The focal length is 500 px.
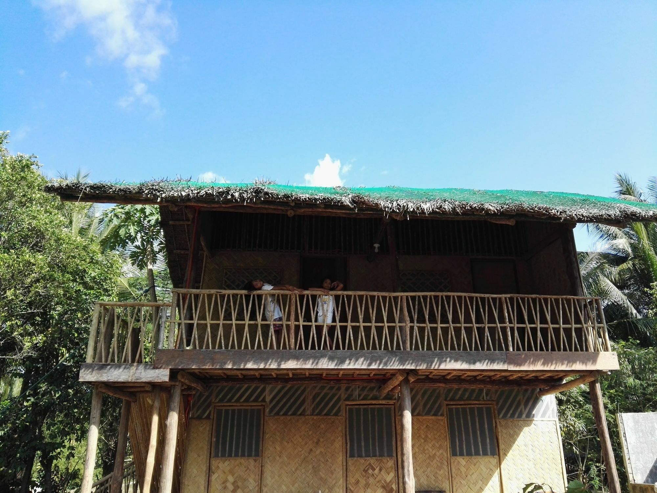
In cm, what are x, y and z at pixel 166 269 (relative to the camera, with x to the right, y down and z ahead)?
(-524, 76, 1630)

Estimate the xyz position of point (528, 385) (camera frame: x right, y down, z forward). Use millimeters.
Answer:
(3176, 2200, 8000)

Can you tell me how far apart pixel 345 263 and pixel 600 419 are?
4.42 meters

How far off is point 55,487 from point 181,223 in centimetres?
895

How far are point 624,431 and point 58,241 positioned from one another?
448 inches

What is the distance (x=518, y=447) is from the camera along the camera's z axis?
8242mm

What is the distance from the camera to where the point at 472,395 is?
333 inches

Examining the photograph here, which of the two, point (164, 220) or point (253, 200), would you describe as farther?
point (164, 220)

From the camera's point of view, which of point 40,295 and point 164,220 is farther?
point 40,295

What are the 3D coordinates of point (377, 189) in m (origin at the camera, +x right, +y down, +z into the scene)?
(0.80, -0.92, 8.17)

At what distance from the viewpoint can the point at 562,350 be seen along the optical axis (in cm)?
680

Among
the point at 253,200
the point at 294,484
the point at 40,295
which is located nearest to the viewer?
the point at 253,200

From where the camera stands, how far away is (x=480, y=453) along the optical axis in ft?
26.7

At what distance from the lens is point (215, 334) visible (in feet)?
26.9

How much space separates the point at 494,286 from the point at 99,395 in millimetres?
6441

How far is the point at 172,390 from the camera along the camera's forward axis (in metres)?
6.33

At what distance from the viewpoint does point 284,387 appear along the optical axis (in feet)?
26.9

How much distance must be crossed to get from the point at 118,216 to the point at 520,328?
9.70m

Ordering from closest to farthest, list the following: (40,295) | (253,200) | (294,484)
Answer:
(253,200) → (294,484) → (40,295)

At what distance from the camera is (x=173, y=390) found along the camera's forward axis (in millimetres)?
6324

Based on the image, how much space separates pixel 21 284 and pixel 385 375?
781 centimetres

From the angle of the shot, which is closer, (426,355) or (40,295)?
(426,355)

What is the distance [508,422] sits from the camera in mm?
8367
